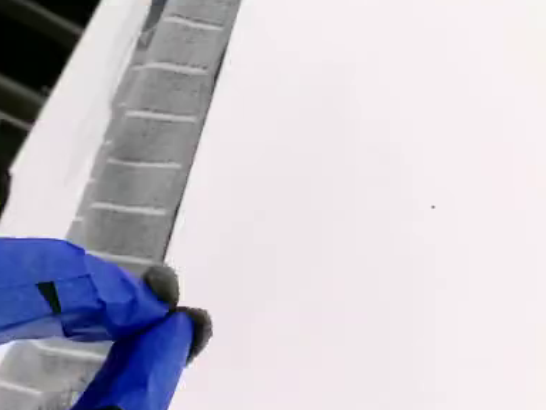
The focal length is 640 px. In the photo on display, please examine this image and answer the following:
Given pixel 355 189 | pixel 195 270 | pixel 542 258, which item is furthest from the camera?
pixel 195 270

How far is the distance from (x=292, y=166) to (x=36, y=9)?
3409 mm

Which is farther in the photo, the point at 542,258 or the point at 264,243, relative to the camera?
the point at 264,243

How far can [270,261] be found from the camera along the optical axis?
226 millimetres

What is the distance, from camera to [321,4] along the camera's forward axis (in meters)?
0.277

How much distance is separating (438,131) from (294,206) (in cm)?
6.3

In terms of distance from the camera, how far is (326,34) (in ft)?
0.861

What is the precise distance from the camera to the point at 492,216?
0.510 ft

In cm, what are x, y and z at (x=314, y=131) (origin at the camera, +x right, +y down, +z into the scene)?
(1.5, -2.7, 23.9)

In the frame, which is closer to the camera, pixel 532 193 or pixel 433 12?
pixel 532 193

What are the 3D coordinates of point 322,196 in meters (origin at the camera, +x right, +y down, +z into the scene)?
(0.017, -0.003, 0.216)

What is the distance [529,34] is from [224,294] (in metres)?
0.134

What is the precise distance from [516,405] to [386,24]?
142 millimetres

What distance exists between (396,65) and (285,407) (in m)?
0.113

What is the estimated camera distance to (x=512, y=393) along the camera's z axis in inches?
5.20

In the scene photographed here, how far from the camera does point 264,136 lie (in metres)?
0.270

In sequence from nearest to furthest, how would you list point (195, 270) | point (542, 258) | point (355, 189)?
point (542, 258), point (355, 189), point (195, 270)

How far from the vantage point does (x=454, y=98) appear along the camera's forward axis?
0.183 meters

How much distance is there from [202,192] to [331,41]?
0.299 ft

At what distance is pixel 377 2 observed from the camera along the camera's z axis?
0.240 meters

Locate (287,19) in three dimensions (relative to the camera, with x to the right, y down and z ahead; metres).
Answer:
(0.006, -0.084, 0.299)

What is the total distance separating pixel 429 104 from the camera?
7.54 inches

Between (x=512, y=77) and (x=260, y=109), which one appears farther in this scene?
(x=260, y=109)
